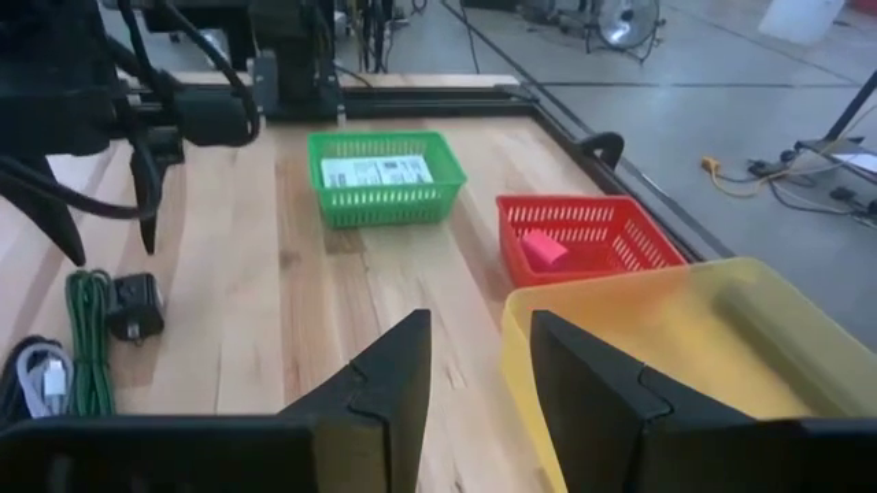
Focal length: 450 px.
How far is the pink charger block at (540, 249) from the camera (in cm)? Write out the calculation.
Actual span: about 4.0 cm
Endpoints: (523, 237), (558, 261)
Span in the image = sqrt((558 - 523)^2 + (261 - 237)^2) = 42 px
Depth = focal length * actual span / span in the image = 450 * 4.0 / 42 = 42.9 cm
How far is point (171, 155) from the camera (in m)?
0.276
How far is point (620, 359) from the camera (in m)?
0.077
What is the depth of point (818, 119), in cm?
333.5
